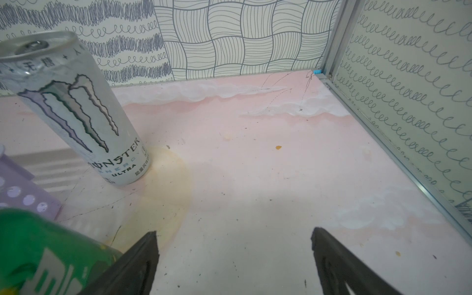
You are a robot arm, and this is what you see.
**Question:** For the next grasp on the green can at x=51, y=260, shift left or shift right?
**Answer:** left

